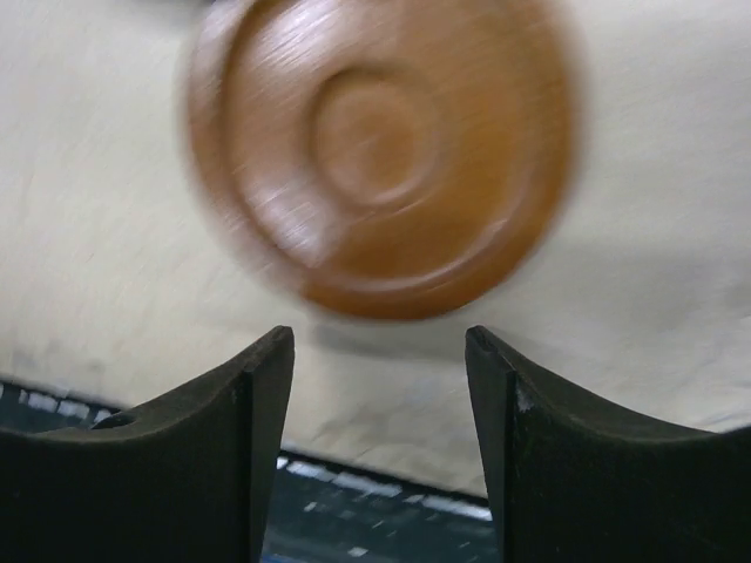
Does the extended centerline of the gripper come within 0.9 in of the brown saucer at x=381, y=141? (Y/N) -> N.
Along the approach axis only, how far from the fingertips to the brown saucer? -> Approximately 1.4 in.
